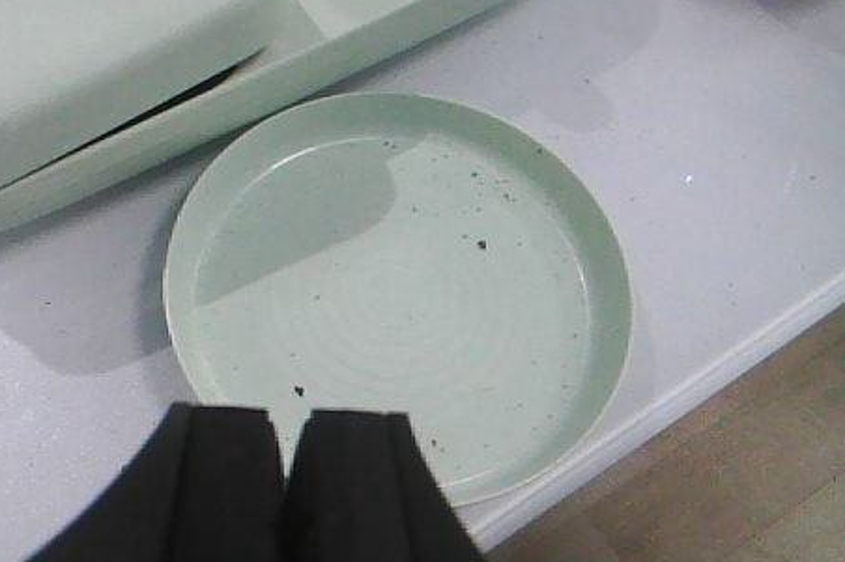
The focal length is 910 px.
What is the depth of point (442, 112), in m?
0.406
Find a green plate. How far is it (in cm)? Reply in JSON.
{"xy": [384, 251], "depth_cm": 38.7}
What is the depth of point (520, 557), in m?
1.075
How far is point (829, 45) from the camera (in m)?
0.452
